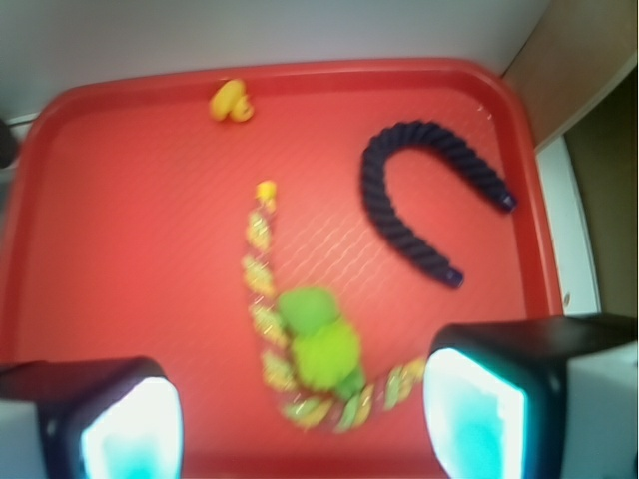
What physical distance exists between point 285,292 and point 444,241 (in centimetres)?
12.0

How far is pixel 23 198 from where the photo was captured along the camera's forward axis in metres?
0.25

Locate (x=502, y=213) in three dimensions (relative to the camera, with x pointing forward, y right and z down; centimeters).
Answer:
(23.8, 14.8, -2.3)

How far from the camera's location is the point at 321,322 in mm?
198

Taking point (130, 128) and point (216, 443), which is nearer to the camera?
point (216, 443)

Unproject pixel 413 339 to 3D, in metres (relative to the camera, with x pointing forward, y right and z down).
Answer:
(0.222, 0.075, 0.065)

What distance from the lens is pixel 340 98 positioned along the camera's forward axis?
26.4 centimetres

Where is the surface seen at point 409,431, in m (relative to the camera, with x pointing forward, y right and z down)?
(0.209, 0.070, 0.123)

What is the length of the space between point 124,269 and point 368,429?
0.21 meters

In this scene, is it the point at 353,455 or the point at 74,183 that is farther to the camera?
the point at 74,183

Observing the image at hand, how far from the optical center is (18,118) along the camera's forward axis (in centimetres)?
28.8

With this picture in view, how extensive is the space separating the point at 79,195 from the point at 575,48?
1.220ft

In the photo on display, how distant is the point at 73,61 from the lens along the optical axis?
247mm

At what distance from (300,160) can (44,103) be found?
24.7 centimetres

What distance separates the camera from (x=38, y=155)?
26.4 centimetres

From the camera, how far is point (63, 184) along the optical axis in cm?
26.0

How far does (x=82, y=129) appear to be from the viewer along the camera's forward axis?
27.1cm

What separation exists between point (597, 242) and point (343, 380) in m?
0.21

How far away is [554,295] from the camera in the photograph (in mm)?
209

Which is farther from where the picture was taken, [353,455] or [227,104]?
[227,104]

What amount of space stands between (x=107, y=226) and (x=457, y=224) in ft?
0.87
